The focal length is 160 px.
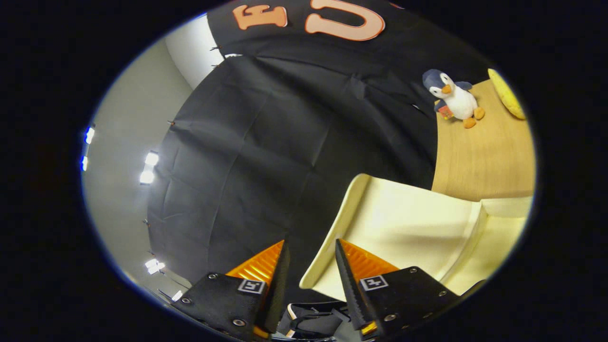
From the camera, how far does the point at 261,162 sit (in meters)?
0.687

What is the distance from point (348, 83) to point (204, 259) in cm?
134.7

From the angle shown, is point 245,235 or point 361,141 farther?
point 361,141

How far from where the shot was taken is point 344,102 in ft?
2.378

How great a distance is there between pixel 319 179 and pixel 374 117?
1.621 feet

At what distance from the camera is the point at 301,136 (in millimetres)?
719

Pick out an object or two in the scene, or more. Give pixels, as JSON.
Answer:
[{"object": "plush penguin", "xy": [455, 99]}, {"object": "light wooden tabletop", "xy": [479, 156]}, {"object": "cream storage box", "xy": [503, 237]}]

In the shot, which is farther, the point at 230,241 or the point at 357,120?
the point at 357,120

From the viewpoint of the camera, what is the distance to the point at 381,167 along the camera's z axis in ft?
2.552

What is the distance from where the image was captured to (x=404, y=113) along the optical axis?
2.202 feet

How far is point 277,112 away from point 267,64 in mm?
418

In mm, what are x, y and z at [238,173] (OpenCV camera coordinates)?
(-326, -22, 669)

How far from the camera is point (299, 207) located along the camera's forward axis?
27.50 inches

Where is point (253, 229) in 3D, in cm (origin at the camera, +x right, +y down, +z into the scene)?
(-26.0, 28.2, 66.1)

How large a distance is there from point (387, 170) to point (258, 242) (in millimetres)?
796

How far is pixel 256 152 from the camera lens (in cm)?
68.7

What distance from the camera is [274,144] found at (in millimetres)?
700
